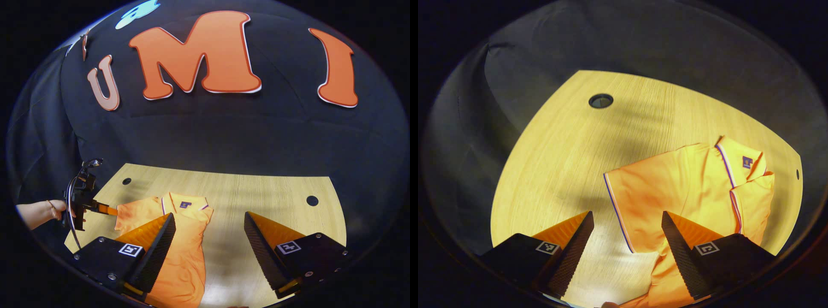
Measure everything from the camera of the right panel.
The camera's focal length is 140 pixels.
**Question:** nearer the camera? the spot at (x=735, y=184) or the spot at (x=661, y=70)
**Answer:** The spot at (x=735, y=184)

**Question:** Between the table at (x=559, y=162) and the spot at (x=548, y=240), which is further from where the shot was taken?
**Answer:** The table at (x=559, y=162)

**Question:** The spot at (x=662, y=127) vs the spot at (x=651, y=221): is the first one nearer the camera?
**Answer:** No

